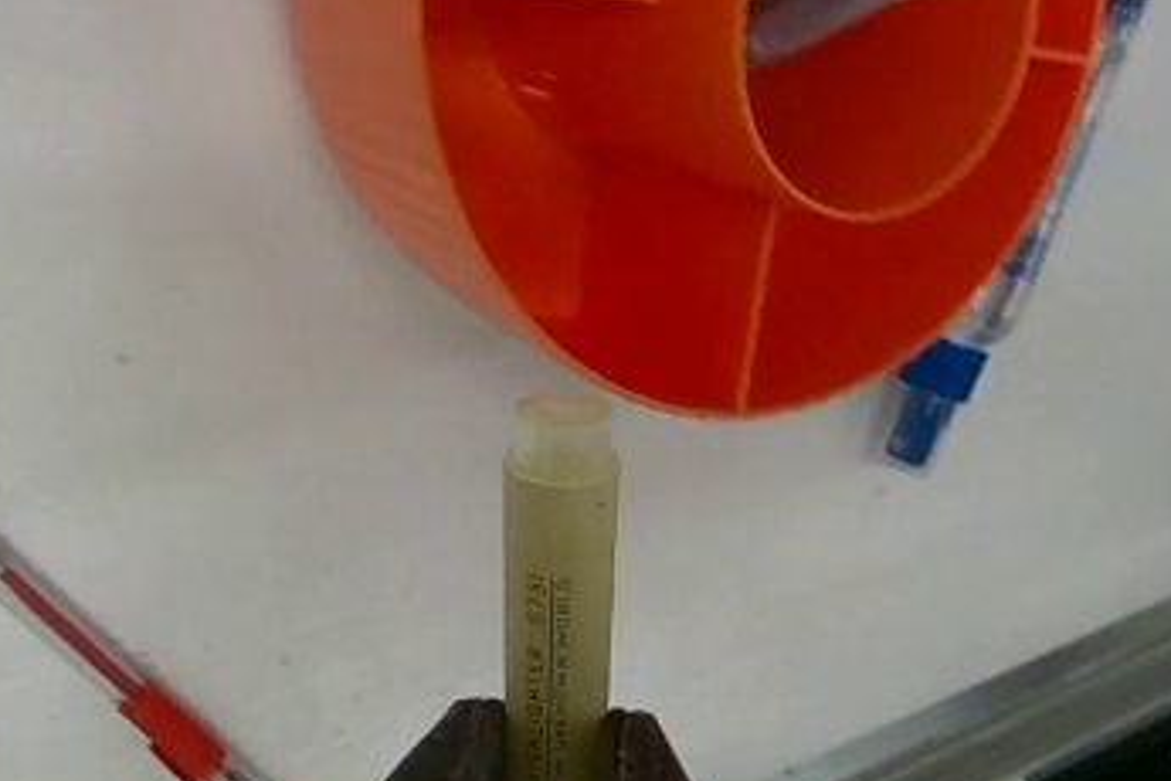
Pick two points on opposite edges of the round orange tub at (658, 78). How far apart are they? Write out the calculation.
True size: about 15.4 cm
Opposite edges: (307, 78), (1087, 78)
Apparent size = 1087 - 307 = 780 px
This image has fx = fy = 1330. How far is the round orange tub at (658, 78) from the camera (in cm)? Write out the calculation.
Distance = focal length * true size / apparent size = 1330 * 15.4 / 780 = 26.3 cm
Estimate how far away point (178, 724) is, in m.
0.325
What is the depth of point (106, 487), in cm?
29.9
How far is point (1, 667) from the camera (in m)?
0.304
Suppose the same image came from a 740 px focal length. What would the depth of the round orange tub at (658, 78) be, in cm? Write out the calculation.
Distance = focal length * true size / apparent size = 740 * 15.4 / 780 = 14.6 cm
